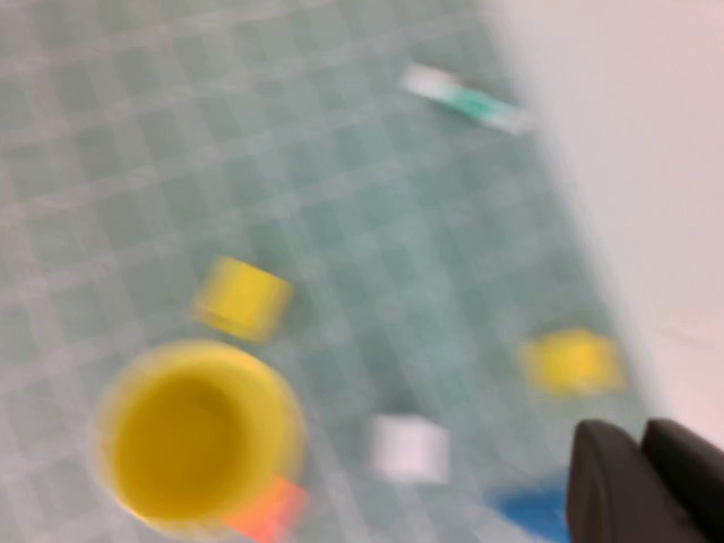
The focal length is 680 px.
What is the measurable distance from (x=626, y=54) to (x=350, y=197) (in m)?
0.213

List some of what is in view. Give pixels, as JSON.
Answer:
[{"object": "yellow cup", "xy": [198, 434]}]

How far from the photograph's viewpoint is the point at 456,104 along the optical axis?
1.759ft

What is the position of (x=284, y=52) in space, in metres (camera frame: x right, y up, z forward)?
(-0.051, 0.167, 0.502)

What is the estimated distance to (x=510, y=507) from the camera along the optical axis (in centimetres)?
45.9

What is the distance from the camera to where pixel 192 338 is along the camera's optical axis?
43.3 cm

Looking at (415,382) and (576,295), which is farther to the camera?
(576,295)

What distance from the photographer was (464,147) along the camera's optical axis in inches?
20.93

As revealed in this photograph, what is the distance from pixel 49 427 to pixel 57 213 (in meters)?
0.130

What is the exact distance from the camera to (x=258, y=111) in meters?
0.485

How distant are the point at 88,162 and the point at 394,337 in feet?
0.764

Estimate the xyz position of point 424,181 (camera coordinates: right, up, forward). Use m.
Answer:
(0.054, 0.075, 0.515)

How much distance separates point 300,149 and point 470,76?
0.159 metres

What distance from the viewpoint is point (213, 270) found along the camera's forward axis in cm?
44.8

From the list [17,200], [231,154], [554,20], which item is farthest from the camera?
[554,20]

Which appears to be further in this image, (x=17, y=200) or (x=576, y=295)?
(x=576, y=295)

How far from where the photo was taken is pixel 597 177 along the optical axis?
523mm

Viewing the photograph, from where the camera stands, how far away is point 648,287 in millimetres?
510
